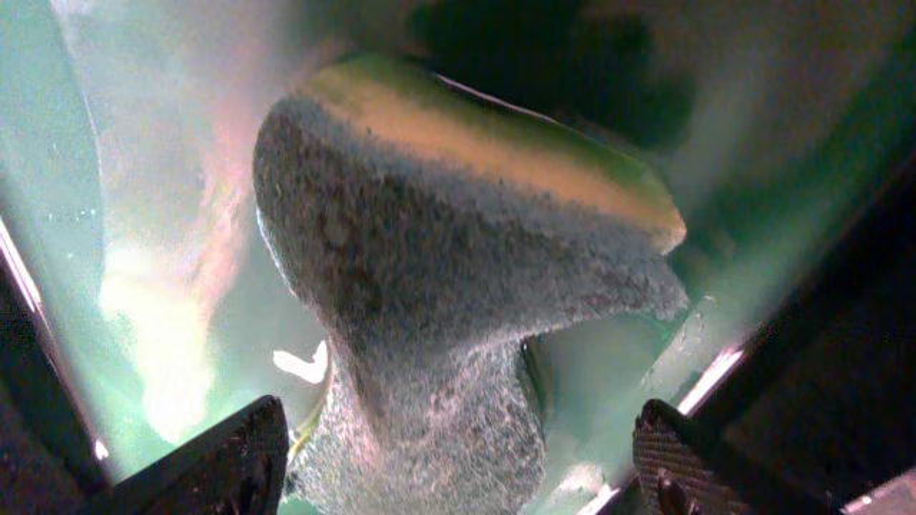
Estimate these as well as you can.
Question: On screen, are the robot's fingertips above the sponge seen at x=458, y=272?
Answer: No.

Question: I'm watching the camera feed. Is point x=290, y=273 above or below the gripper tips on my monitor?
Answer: Point x=290, y=273 appears above the gripper tips in the shot.

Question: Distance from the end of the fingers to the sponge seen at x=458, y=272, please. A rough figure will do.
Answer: The sponge seen at x=458, y=272 is 0.04 m away.

